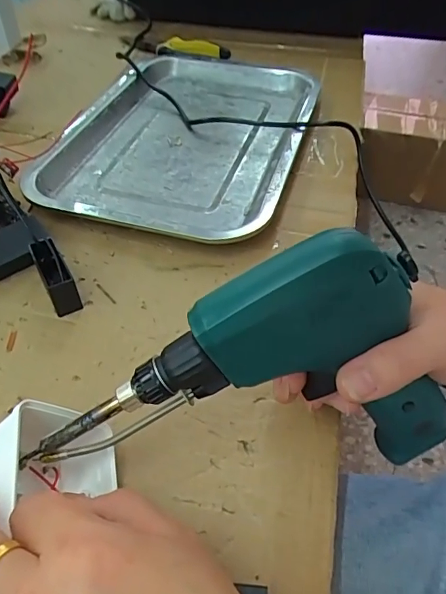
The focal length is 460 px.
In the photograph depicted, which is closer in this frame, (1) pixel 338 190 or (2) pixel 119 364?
(2) pixel 119 364

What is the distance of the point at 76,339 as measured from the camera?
0.30 metres

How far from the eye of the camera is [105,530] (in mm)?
154

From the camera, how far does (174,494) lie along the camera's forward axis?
0.23 meters

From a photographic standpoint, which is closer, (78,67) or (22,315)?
(22,315)

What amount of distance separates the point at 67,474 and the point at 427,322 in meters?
0.19

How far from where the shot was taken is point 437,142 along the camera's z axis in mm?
1584

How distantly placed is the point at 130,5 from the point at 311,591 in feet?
2.45

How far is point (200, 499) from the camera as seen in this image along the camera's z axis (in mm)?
231

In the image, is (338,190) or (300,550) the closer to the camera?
(300,550)

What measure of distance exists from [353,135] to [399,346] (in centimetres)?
29.3

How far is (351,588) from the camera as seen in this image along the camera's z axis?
10.50 inches

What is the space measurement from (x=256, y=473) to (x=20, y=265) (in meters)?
0.21

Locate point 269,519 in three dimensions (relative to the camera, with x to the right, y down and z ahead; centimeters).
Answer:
(2.3, 10.8, 22.5)

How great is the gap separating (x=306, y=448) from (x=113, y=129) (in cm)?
37.1

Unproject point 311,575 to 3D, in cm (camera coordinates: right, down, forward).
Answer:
(4.0, 12.5, 20.8)

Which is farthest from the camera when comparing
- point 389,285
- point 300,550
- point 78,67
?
point 78,67

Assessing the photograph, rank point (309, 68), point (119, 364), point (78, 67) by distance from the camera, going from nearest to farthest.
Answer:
point (119, 364)
point (78, 67)
point (309, 68)

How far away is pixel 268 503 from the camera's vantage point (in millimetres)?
231

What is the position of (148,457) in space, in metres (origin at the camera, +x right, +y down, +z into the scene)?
(-0.039, 0.084, 0.243)

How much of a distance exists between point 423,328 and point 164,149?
311mm

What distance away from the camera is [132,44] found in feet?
2.00

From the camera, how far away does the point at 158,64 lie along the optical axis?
54.5 cm
